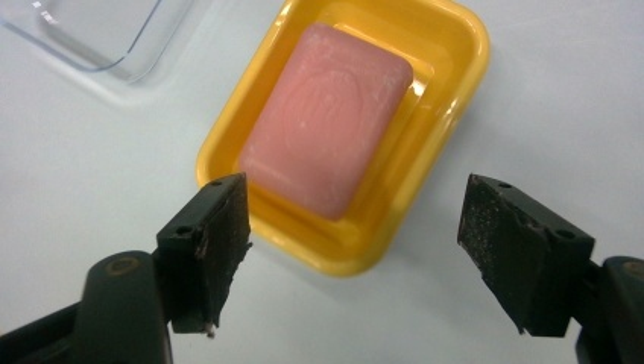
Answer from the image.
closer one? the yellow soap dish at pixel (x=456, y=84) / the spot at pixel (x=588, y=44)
The yellow soap dish at pixel (x=456, y=84), I think.
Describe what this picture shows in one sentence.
A pink bar of soap sits in a yellow dish on a pale surface, between two black gripper fingers, with part of a clear container at the top left.
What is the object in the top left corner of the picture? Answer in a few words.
A clear plastic container
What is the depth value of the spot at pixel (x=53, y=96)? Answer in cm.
Approximately 20.0 centimetres.
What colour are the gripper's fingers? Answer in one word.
Black
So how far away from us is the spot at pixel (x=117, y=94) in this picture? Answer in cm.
I'd estimate 19.5 centimetres.
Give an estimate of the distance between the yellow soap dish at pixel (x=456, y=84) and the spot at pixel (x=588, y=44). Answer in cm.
That's roughly 8.7 centimetres.
